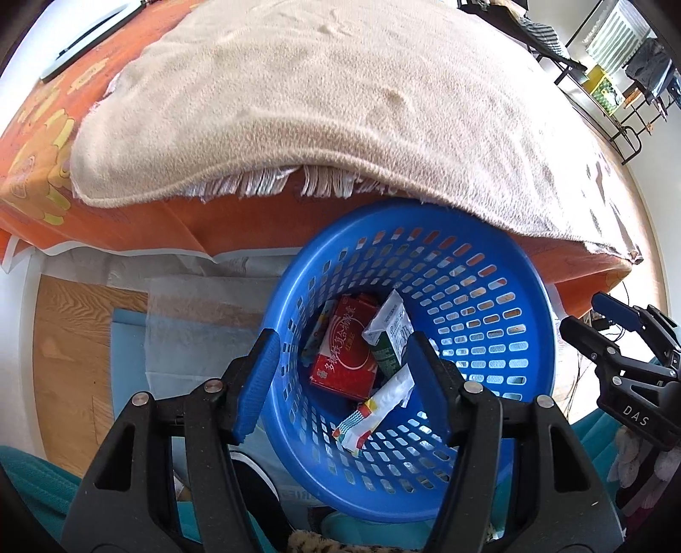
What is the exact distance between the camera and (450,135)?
137 millimetres

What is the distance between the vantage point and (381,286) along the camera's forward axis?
0.35 meters

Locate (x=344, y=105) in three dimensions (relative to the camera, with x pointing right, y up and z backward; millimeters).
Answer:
(2, 91, -126)

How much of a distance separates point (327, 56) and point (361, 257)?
173 mm

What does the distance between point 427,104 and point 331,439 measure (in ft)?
0.97

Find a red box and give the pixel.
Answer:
(347, 357)

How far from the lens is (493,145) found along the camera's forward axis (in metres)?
0.14

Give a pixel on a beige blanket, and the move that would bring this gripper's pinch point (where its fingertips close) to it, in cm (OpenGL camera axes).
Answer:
(340, 106), offset (0.0, 12.4, 0.6)

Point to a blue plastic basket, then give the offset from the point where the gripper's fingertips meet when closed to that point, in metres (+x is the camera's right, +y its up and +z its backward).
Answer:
[489, 272], offset (0.142, 0.031, -0.093)

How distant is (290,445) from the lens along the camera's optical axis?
0.12 metres

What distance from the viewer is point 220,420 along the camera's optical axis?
6.1cm

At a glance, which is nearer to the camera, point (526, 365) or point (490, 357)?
point (526, 365)

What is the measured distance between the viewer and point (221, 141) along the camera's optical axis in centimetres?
10.2

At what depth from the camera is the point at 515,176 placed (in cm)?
14.1

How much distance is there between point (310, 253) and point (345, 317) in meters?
0.20

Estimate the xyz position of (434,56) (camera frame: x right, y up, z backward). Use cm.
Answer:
(8.5, 19.3, -16.9)

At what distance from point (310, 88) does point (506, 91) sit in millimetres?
208

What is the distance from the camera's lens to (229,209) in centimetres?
17.2

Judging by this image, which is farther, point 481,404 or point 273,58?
point 273,58
